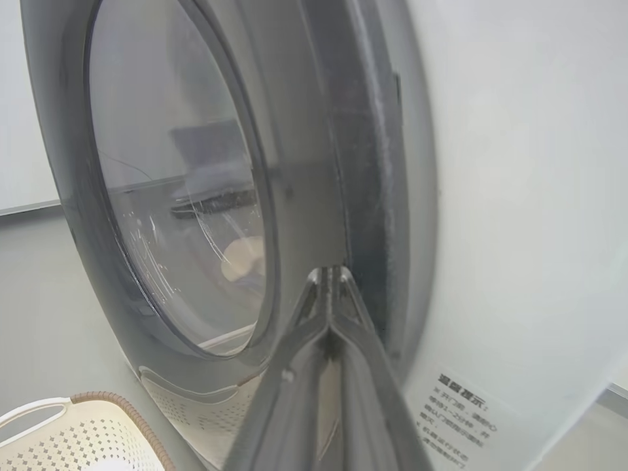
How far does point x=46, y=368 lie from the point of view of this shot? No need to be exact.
About 63 cm.
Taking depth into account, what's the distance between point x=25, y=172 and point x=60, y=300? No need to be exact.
About 50 cm.
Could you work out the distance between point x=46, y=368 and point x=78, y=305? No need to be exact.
About 20 cm.
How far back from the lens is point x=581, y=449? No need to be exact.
About 58 cm.
